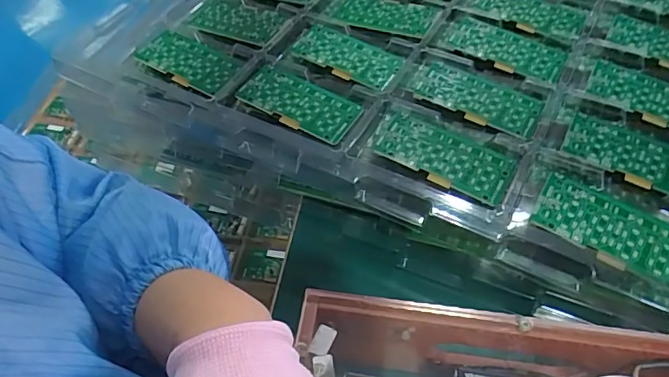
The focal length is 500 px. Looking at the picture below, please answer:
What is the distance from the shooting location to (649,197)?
345 millimetres

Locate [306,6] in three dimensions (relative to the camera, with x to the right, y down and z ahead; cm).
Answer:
(-2.6, -16.9, 47.1)

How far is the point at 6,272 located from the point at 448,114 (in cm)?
31.2

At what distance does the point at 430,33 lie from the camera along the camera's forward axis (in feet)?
1.502

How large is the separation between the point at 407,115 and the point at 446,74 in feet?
0.206

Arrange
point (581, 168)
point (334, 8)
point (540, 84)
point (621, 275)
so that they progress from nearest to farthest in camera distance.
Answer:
1. point (621, 275)
2. point (581, 168)
3. point (540, 84)
4. point (334, 8)

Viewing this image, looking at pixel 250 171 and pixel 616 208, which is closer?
pixel 616 208

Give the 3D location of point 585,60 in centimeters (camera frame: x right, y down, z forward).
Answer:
(21.6, -11.0, 43.9)

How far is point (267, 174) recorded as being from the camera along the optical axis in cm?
40.8

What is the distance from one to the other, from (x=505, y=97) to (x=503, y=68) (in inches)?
1.74

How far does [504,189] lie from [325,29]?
22.0 centimetres

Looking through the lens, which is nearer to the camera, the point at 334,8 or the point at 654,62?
the point at 654,62

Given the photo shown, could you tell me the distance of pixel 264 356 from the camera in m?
0.209

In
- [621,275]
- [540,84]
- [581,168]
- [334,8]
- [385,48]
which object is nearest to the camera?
[621,275]

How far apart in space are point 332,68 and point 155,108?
153 mm

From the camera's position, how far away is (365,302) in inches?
10.70

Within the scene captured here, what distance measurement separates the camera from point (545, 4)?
0.490 metres

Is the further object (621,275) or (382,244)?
(382,244)

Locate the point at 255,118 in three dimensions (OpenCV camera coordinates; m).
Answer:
(-0.061, -0.054, 0.384)

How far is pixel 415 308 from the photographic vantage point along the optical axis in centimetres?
27.0

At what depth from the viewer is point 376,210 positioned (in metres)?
0.352

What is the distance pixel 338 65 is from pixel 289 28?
7.0cm

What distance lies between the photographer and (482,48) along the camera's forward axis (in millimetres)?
441
